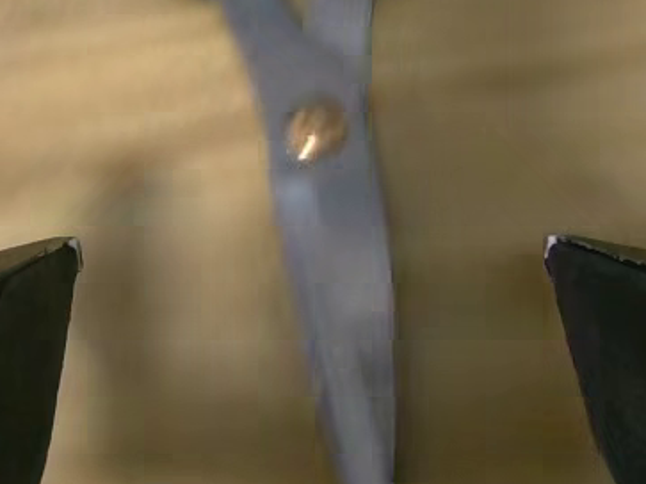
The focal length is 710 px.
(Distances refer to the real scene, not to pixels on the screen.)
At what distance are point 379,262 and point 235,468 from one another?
0.039m

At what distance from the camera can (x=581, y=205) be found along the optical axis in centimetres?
11.8

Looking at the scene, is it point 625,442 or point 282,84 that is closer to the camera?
point 625,442

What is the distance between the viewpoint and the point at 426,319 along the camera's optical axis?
111 millimetres

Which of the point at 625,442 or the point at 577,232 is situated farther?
the point at 577,232

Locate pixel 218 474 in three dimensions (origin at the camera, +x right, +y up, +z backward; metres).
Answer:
(-0.016, -0.036, -0.108)

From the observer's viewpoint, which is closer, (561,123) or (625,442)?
(625,442)

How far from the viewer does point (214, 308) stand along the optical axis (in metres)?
0.114

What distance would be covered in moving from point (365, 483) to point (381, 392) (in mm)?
13

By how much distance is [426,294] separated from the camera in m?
0.112

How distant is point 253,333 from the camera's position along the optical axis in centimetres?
11.3

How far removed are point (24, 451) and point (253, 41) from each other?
77 millimetres

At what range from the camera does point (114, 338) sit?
4.47 inches

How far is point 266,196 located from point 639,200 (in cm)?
6.2

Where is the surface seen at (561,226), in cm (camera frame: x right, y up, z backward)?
(3.8, 0.3, -11.6)

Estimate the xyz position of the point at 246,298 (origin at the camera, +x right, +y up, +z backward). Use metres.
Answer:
(-0.013, -0.009, -0.114)

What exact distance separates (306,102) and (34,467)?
0.070 m

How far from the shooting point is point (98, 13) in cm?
12.6

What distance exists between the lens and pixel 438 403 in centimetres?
10.7

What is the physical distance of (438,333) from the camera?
11.0 centimetres

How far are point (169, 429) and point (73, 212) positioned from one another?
41 millimetres
